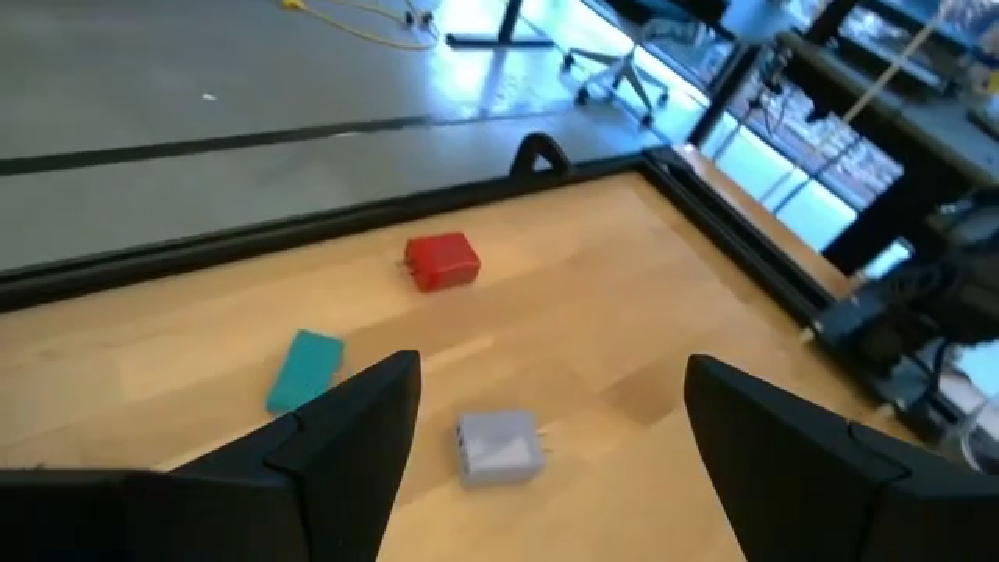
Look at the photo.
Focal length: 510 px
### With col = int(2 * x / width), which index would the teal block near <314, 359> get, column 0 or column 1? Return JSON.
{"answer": "column 0"}

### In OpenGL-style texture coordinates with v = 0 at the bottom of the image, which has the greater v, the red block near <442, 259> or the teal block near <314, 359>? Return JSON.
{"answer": "the red block"}

